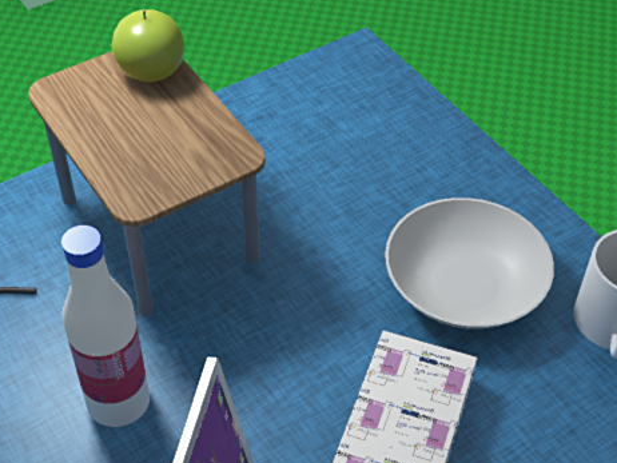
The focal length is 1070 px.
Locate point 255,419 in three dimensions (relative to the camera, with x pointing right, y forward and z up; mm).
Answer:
(-49, 995, -176)

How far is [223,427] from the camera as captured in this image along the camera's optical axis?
2.581 ft

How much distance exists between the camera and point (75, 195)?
1173mm

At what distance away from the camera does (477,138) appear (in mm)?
1249

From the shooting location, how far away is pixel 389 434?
0.943 metres

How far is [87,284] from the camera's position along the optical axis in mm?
852

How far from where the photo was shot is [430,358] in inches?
39.27

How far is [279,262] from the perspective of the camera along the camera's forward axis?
44.16 inches

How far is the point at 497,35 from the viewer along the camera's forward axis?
95.94 inches

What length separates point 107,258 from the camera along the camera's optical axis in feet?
3.682
